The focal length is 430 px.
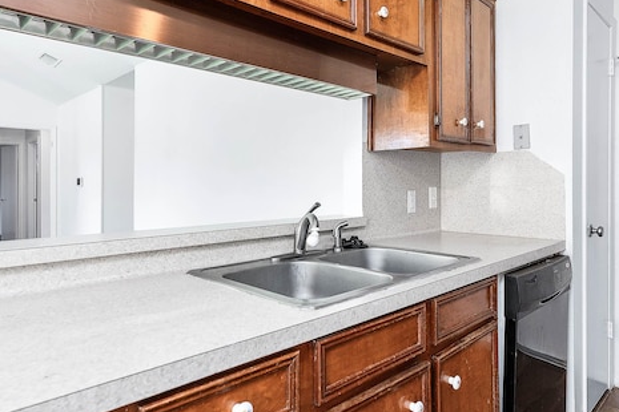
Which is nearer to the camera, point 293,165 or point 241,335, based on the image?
point 241,335

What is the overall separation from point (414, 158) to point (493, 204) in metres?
0.47

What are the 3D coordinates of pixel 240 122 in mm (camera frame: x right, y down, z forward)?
(-499, -605, 3129)

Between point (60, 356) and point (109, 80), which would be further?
point (109, 80)

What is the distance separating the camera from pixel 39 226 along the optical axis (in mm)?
7488

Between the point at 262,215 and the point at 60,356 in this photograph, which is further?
the point at 262,215

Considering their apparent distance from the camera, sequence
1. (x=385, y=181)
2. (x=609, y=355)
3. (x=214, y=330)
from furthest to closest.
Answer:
(x=609, y=355), (x=385, y=181), (x=214, y=330)

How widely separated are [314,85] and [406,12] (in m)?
0.44

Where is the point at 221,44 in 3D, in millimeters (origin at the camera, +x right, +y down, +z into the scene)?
(-258, -478, 1267)

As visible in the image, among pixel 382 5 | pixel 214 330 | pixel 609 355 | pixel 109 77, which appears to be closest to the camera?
pixel 214 330

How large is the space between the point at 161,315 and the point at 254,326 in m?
0.21

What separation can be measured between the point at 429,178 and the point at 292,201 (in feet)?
2.71

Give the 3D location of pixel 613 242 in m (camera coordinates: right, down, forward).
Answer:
(1.76, 0.21, 2.47)

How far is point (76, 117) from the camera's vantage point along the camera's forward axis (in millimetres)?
6276

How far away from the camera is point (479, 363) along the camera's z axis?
1.43m

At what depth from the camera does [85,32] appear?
1.06 m

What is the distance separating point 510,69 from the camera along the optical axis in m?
2.13

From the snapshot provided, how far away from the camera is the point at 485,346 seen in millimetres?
1458

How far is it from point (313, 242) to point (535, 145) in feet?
4.15

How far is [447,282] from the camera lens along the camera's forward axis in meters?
1.24

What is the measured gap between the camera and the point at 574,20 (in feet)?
6.35

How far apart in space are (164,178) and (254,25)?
311 cm

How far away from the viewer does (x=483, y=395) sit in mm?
1451
